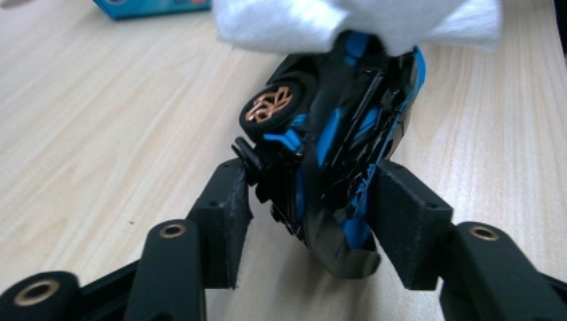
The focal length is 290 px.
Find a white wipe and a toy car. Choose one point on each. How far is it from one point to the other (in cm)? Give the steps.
White wipe: pixel (284, 26), depth ≈ 7.7 cm
Toy car: pixel (325, 118), depth ≈ 8.1 cm
Offset in the image plane ≈ 2.7 cm
Depth offset = 8.1 − 7.7 = 0.4 cm
Distance = √(offset in the image plane² + depth offset²) = √(2.7² + 0.4²) = 2.7 cm
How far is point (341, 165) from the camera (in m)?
0.08
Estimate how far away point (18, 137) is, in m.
0.20
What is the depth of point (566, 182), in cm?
12.6
